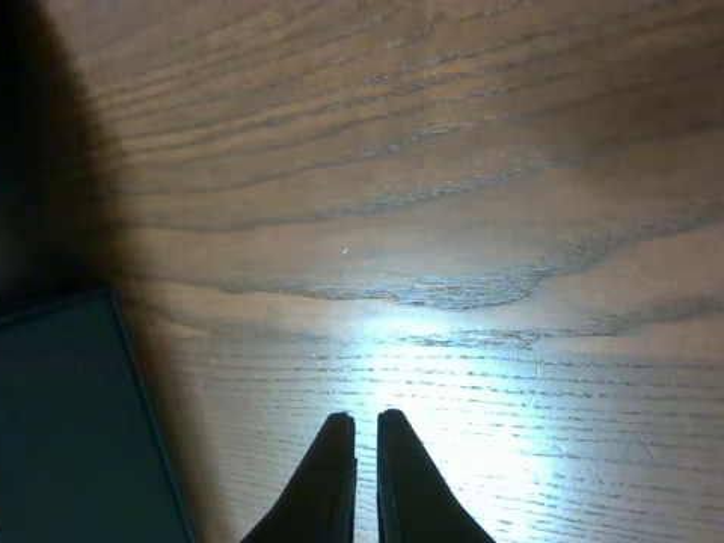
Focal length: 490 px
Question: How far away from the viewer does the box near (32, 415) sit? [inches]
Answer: It's 7.8 inches away.

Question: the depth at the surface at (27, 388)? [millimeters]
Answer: 198 millimeters from the camera.

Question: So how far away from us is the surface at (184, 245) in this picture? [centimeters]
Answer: The camera is 20.9 centimeters from the surface at (184, 245).

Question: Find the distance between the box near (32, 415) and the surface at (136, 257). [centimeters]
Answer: 7.7 centimeters

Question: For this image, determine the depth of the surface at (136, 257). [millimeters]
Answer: Approximately 225 millimeters.

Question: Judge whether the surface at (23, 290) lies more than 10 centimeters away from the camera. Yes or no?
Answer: Yes.

